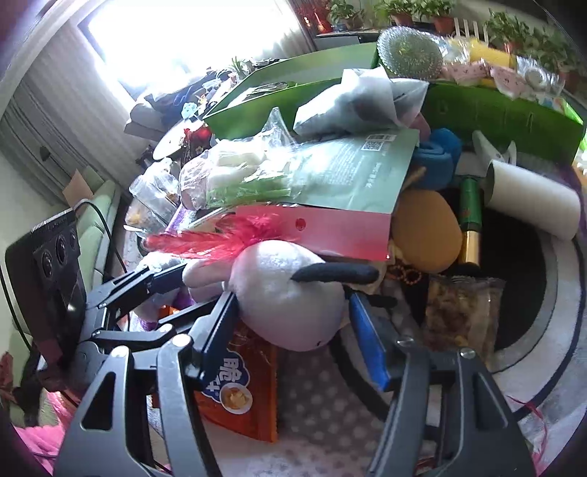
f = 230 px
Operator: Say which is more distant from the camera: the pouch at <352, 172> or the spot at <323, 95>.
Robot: the spot at <323, 95>
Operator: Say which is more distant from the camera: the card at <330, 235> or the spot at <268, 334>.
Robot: the card at <330, 235>
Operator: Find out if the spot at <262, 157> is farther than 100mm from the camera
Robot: yes
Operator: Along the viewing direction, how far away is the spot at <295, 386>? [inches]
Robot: 5.2in
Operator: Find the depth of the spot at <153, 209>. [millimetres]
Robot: 604mm
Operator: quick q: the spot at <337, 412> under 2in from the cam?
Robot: no
